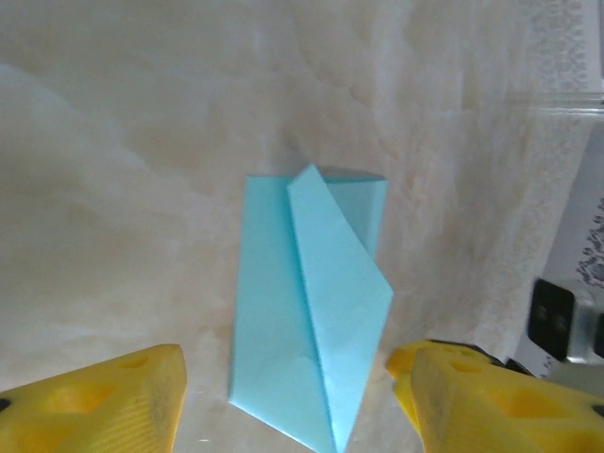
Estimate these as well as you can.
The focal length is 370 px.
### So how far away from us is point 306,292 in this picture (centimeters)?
18.1 cm or so.

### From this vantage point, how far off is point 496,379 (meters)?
0.072 m, roughly.

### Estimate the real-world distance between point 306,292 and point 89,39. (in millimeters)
About 131 mm, straight-line.

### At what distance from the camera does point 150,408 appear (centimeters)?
Around 7.4 cm.

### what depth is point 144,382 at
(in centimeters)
Roughly 7.1 cm from the viewpoint.

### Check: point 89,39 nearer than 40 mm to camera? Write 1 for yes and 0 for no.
0

